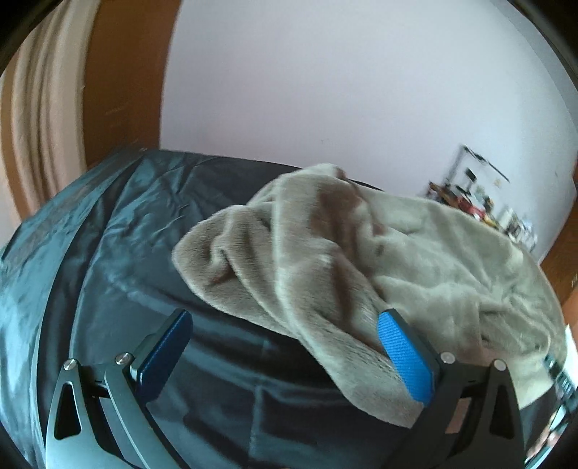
Query: Checking: how far is the spot at (x=176, y=181) from my camera right now (feet)? Number only.
Result: 1.1
Query: how far the spot at (x=336, y=98) from the spot at (x=401, y=159)
In feet, please. Number only.
Result: 2.2
Query: Is the spot at (x=336, y=98) in front of the spot at (x=401, y=159), as seen from the camera? (yes/no)
Result: yes
Query: depth check: the spot at (x=124, y=337) vs the spot at (x=130, y=259), which is farther
Result: spot at (x=130, y=259)
Query: At what distance from the camera does the spot at (x=259, y=100) appear (feet)? Number only.
Result: 4.2
